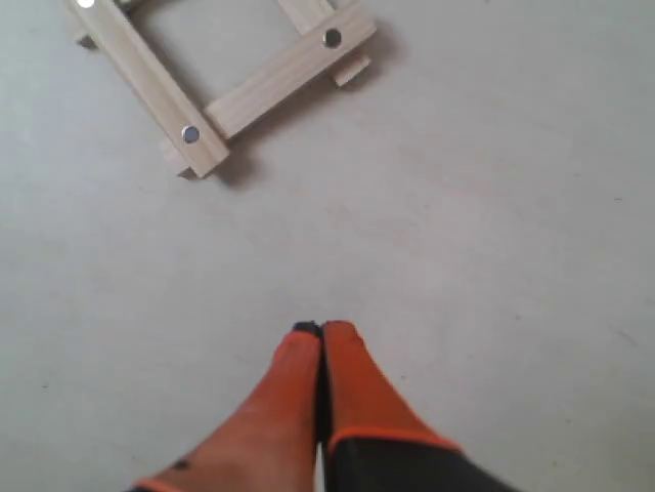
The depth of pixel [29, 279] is 24 cm.
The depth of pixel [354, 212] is 24 cm.
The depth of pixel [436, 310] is 24 cm.
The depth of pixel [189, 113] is 23 cm.
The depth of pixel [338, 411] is 8 cm.
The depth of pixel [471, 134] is 23 cm.
